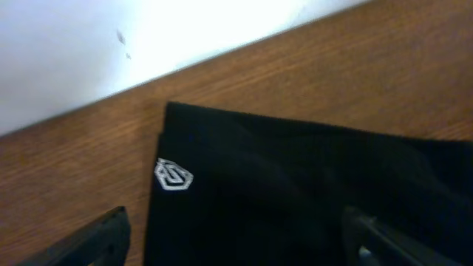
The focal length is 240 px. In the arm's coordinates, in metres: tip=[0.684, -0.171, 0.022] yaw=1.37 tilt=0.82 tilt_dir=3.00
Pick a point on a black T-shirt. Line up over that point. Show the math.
Black T-shirt: at (260, 176)
Where the gripper would land: (236, 219)
Gap right in the picture ≈ 0.011 m
Gap up in the picture ≈ 0.018 m
Picture right, in the arm's axes = (cos(yaw), sin(yaw)) = (cos(1.37), sin(1.37)) = (0.199, 0.980)
Picture up, in the arm's axes = (-sin(yaw), cos(yaw)) = (-0.980, 0.199)
Move = gap right × picture right + gap up × picture up = 0.011 × (0.199, 0.980) + 0.018 × (-0.980, 0.199) = (-0.015, 0.014) m
Goal = tip + move = (0.684, -0.171) + (-0.015, 0.014) = (0.669, -0.157) m
Length of the move = √((-0.015)² + 0.014²) = 0.021 m
Lined up before moving (within 0.02 m)? 0.021 ≥ 0.02, so no
